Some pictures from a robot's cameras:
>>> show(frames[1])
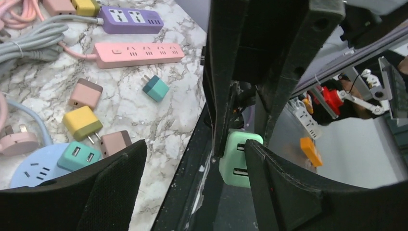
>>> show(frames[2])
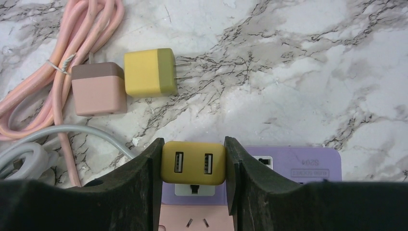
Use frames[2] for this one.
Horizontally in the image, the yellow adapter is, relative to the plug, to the right.
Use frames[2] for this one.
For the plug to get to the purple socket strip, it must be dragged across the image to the right.
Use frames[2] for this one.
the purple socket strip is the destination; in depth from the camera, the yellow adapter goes farther
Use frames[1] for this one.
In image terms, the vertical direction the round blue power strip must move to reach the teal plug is up.
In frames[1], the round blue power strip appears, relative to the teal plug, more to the left.
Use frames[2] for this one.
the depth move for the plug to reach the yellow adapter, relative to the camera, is closer
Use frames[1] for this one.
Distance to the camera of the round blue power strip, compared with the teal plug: closer.
